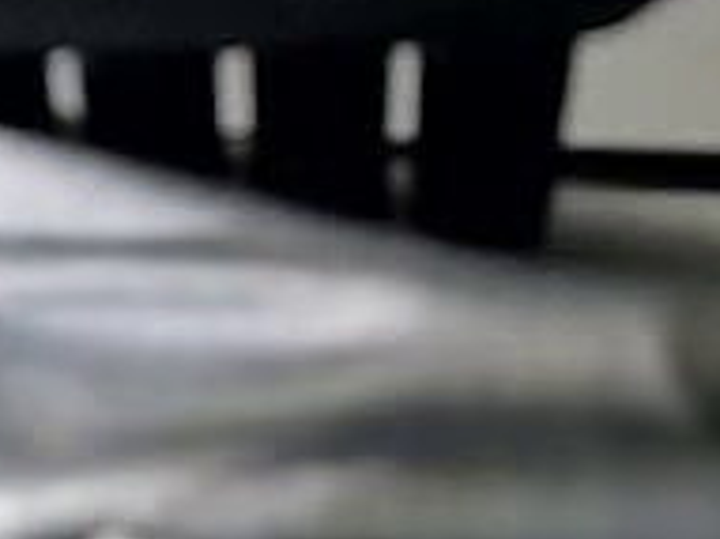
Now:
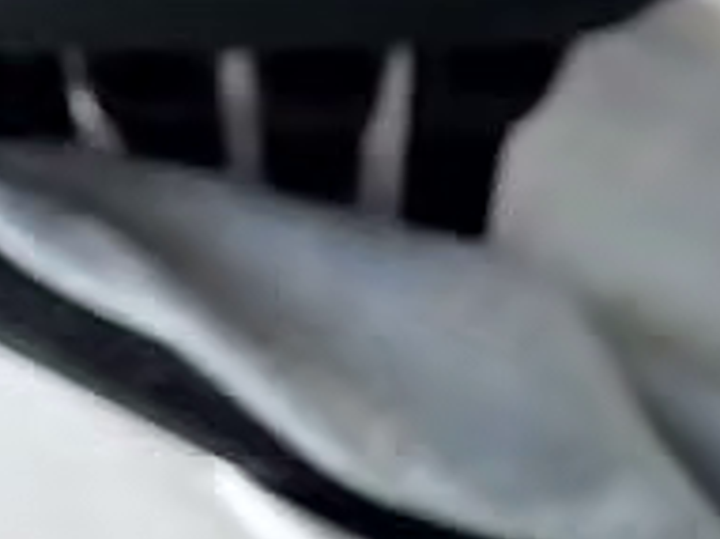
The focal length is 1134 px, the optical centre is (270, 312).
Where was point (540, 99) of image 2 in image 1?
on the gripper
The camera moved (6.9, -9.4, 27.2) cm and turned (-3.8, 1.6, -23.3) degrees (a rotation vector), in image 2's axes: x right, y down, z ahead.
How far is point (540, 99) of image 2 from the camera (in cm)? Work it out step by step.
Same point in image 1: it moves with the camera, so can't triangulate
Depth: about 11.5 cm
